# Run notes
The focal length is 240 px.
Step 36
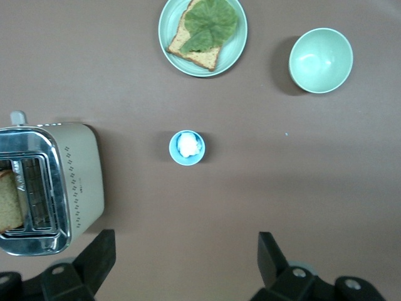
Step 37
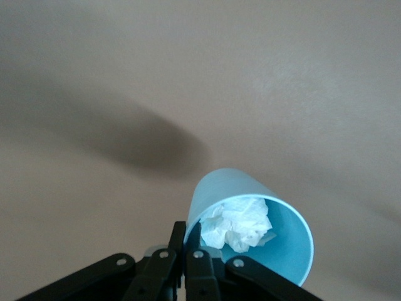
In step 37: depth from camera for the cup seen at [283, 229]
175 mm
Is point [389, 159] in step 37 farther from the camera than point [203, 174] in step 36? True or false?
false
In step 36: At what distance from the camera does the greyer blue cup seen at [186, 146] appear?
574 mm
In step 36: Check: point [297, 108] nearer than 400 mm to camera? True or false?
false
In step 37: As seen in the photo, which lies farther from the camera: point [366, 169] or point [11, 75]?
point [366, 169]
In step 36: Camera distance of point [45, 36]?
571 mm
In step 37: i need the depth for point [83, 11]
222 mm
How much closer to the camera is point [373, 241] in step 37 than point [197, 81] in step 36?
230 mm
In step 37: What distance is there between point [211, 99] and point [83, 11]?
146 mm
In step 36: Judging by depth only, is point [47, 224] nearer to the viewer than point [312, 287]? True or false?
false
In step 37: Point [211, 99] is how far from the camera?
261 mm
